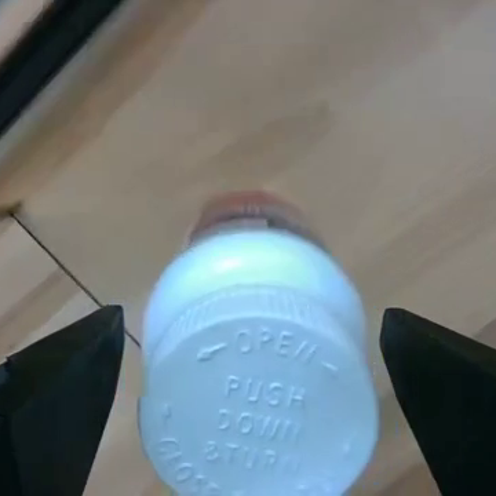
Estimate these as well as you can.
Q1. Is the small bottle near 261,412 less than 5.3 cm from where the fingers end? True or false?
A1. True.

